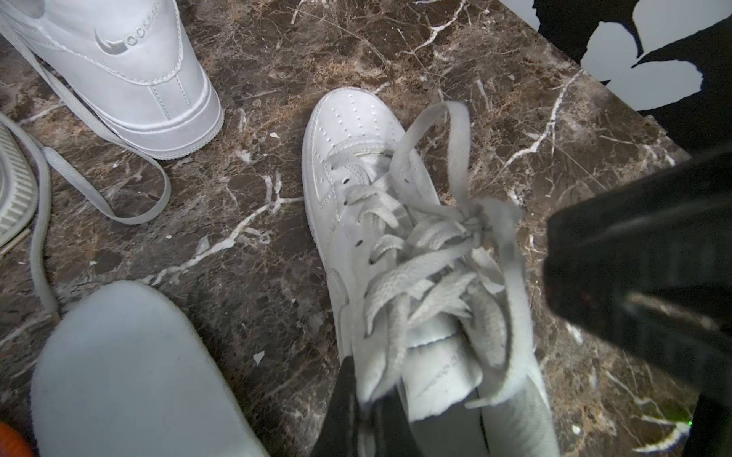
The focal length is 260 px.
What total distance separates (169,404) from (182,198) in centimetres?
12.7

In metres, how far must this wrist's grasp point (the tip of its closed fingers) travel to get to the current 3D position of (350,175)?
0.087

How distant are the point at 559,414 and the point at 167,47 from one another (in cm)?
33.6

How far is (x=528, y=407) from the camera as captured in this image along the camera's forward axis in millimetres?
85

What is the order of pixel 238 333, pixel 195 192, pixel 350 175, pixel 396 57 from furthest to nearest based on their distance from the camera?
pixel 396 57 → pixel 195 192 → pixel 238 333 → pixel 350 175

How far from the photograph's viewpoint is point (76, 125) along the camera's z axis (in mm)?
201

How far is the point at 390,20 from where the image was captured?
0.300 meters

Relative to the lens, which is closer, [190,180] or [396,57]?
[190,180]

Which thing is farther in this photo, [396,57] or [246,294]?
[396,57]

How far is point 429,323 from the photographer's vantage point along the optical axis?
93mm

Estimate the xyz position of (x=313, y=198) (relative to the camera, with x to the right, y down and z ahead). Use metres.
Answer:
(-0.028, -0.013, 0.157)

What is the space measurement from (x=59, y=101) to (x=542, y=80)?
474mm

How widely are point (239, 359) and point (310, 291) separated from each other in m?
0.059

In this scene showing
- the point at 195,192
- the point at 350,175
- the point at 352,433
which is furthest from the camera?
the point at 195,192

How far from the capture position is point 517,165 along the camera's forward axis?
0.256 metres

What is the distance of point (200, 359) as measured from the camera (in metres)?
0.149

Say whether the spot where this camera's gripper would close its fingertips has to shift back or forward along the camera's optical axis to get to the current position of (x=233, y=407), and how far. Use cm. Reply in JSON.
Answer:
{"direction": "forward", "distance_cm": 4.5}

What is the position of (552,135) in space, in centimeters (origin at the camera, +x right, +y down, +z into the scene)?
(20.8, -8.7, 27.7)

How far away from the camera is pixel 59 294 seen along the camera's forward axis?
0.533ft

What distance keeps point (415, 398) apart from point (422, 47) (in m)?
0.322

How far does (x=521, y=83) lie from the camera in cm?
29.8

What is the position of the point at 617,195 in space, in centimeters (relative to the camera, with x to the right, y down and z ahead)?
(6.7, -0.6, 6.7)

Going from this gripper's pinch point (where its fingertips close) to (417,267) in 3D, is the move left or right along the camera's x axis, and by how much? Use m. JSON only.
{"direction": "right", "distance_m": 0.018}

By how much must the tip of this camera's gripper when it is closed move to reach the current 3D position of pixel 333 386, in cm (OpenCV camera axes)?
(-1.7, 5.1, 7.3)

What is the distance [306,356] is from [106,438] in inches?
4.14

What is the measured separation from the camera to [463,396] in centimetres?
9.3

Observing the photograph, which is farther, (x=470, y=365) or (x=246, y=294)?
(x=246, y=294)
